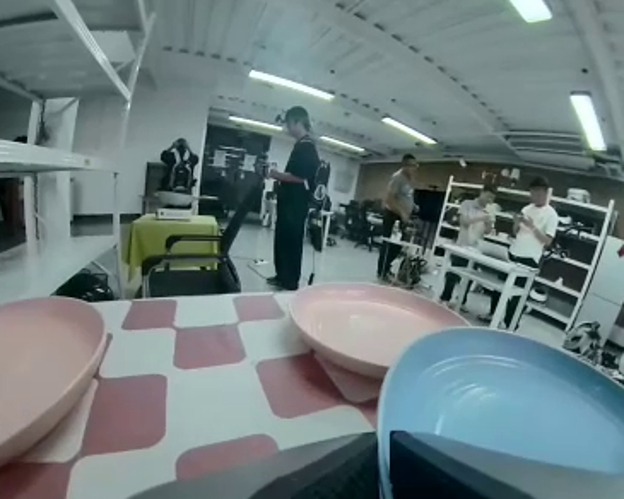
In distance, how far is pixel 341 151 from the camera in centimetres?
615.5

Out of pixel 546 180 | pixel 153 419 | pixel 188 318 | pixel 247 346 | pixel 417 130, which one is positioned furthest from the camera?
pixel 417 130

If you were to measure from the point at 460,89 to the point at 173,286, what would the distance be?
3851 mm

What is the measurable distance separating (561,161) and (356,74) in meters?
3.47

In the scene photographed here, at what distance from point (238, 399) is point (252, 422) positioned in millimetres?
29

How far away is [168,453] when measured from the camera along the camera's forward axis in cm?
13.2

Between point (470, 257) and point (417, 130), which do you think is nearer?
point (470, 257)

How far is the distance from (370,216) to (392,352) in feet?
19.44

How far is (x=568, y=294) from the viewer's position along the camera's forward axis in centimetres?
259.7

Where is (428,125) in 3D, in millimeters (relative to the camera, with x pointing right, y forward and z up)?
(2117, 4651, 2534)

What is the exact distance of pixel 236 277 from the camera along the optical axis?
1.49 meters

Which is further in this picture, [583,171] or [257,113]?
[257,113]

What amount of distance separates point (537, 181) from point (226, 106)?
5.82 metres

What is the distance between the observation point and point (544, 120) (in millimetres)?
2647

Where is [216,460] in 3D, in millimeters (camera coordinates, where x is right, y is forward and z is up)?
(-70, 132, -128)

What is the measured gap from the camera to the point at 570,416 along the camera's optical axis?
94mm

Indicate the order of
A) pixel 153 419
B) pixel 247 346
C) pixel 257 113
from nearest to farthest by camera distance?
1. pixel 153 419
2. pixel 247 346
3. pixel 257 113

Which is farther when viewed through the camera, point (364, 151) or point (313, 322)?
point (364, 151)

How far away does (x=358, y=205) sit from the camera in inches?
243.83

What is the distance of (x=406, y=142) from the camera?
5.65 m

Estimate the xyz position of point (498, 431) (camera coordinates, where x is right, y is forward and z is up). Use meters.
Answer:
(0.111, 0.104, -0.110)

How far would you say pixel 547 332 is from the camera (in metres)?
2.26

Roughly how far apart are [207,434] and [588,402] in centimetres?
28.1
